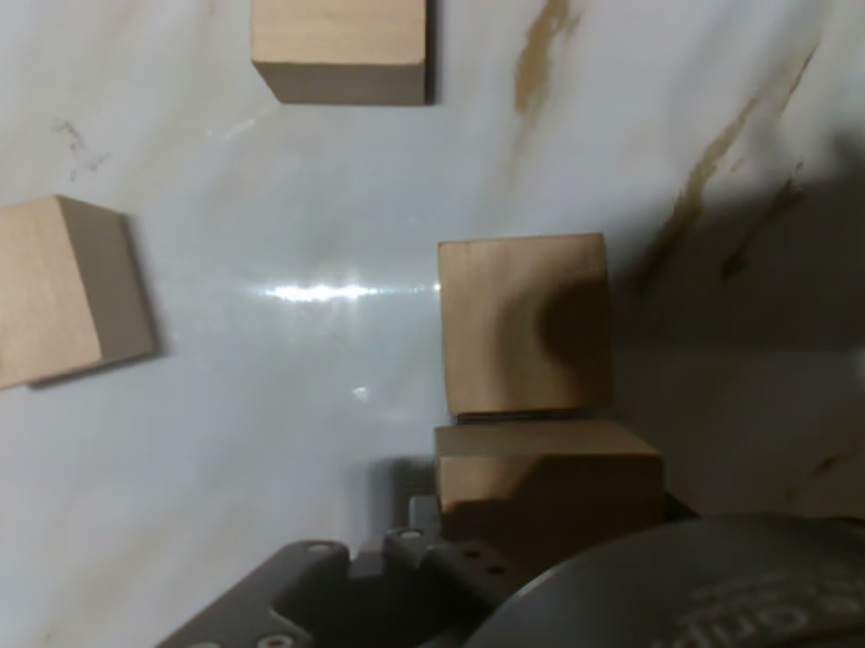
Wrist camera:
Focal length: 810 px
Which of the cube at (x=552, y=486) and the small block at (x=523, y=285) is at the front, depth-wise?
the cube
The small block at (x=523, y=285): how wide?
4.7 cm
